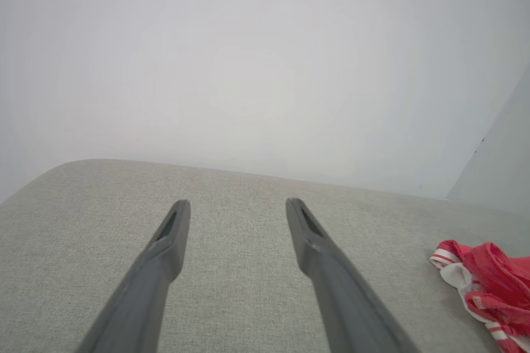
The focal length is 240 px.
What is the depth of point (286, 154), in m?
0.651
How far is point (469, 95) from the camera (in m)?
0.602
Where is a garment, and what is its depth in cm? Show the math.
Position in the image: (505, 285)
Opposite edges: (492, 243), (492, 334)
Span in the image = 334 - 243 = 91 px
Real span ≈ 9.3 cm
Distance = focal length · real span / span in the image = 240 · 9.3 / 91 = 24.5 cm
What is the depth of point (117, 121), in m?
0.590
